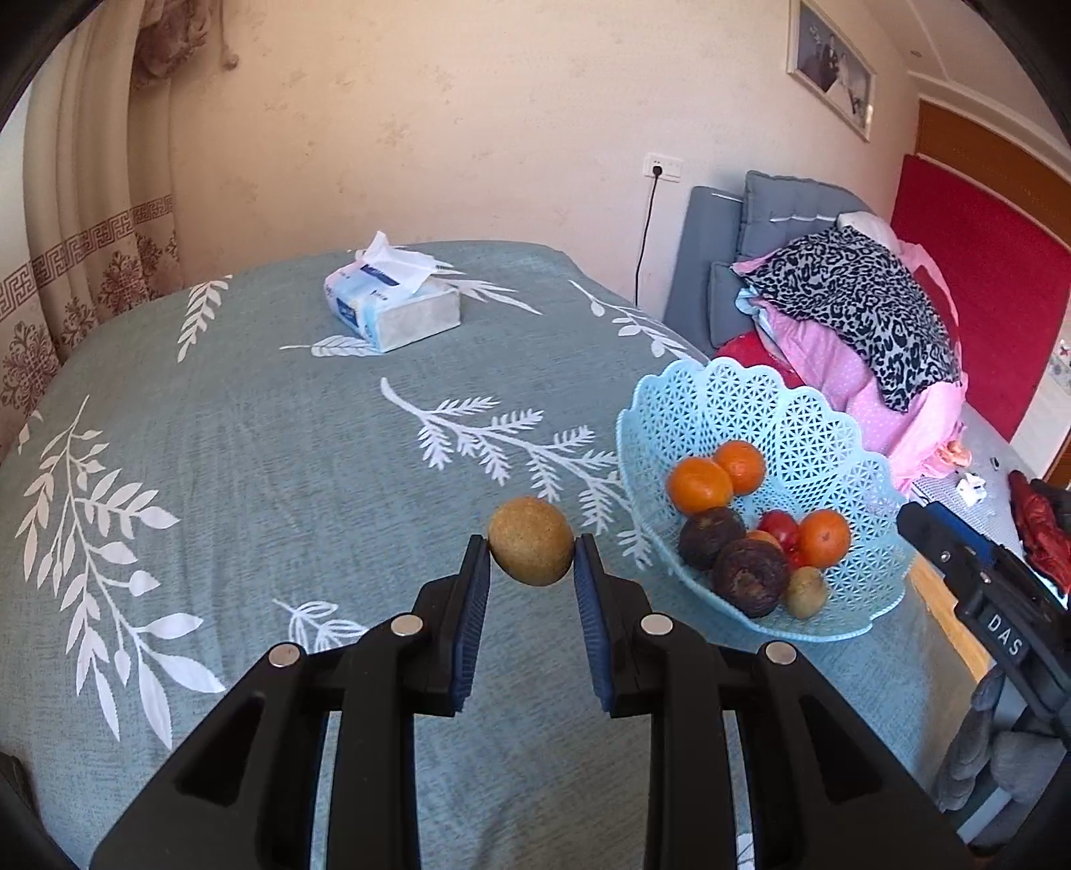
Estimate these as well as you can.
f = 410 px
> How far should the tissue pack @ (388, 297) move left/right, up/down and forward/back, in the camera's frame, to reach where the round brown fruit @ (529, 536) is? (in millimeters) A rough figure will do. Use signs: + is right and down and forward.
123, 153, -210
> For the tissue pack, the stationary target, which direction must the pale blue lattice basket @ (689, 409) be moved horizontally in the image?
left
> Does the round brown fruit @ (529, 536) span less than 10mm in width? True or false?
False
> If a person carried the round brown fruit @ (529, 536) to the pale blue lattice basket @ (689, 409), would they be moving it farther from the camera or closer to the camera?
farther
